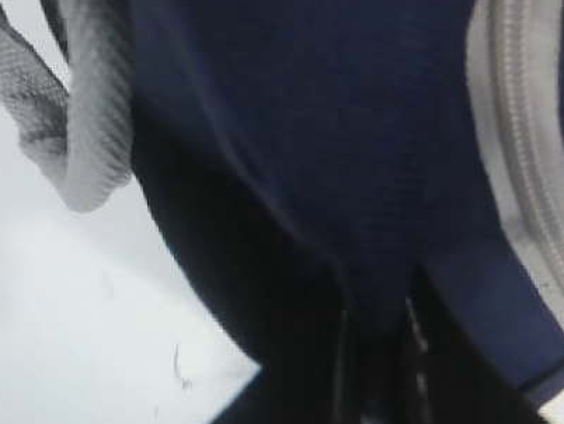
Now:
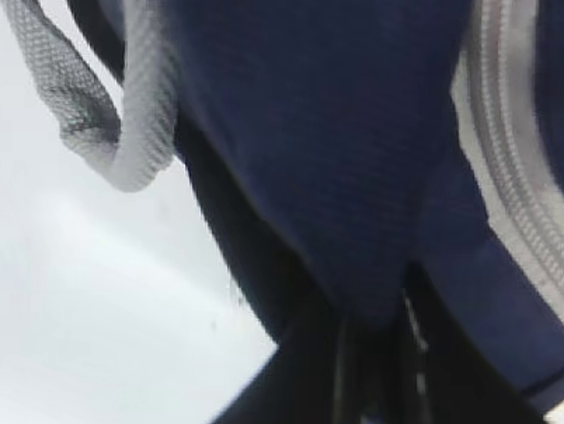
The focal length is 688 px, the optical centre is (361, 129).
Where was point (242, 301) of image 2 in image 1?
[187, 385]
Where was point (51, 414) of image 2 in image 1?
out of view
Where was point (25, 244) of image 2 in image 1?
out of view
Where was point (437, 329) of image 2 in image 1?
on the gripper
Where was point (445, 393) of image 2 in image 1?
on the gripper
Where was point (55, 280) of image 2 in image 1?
out of view
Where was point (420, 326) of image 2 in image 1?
on the gripper
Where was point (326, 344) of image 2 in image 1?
on the gripper
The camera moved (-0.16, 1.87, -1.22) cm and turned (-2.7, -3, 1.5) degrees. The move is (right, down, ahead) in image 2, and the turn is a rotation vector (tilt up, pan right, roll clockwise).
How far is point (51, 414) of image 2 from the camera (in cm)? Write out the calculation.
Match in image 1: out of view, so can't triangulate
Estimated depth ≈ 32.6 cm
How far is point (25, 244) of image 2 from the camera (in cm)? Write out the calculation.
Match in image 1: out of view, so can't triangulate
Estimated depth ≈ 33.9 cm
